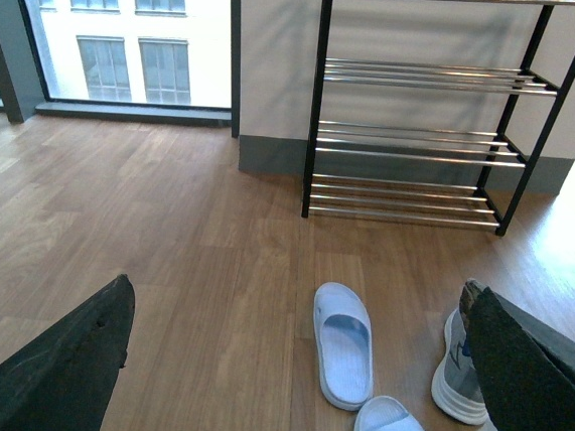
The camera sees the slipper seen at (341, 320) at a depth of 26.9 in.
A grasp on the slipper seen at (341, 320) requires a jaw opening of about 3.5 in.
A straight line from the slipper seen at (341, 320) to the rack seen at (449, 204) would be 21.0 in long.
